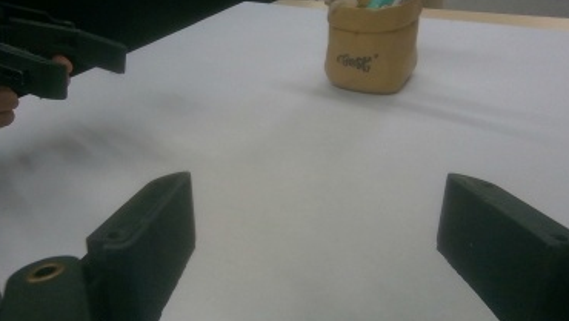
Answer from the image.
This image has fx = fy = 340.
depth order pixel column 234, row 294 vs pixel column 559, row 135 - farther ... pixel column 559, row 135
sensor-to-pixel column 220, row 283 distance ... 184mm
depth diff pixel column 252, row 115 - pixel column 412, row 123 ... 48mm
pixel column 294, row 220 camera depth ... 210mm
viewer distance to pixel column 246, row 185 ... 243mm
